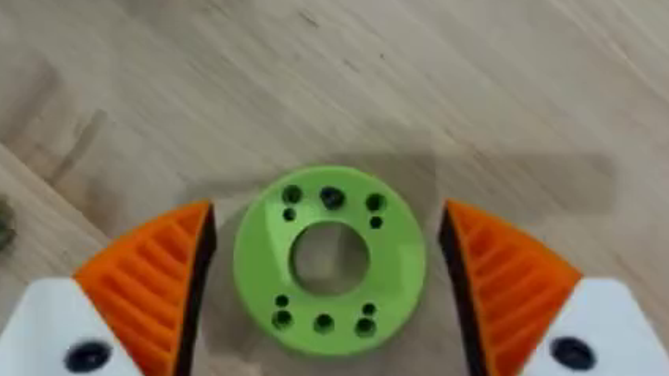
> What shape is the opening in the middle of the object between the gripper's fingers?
A circle
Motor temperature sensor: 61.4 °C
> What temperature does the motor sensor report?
The motor temperature sensor reports 61.4 °C.
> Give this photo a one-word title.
Ring
> Measure the straight-line distance from the point at (213,128) to the green disc @ (330,261). I need it in meters. No need to be exact.
Estimated: 0.09 meters.
> Need depth of the point at (512,51) from the camera. I need it in meters. No need to be exact.
0.28 meters or so.
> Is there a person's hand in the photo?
No, there isn't
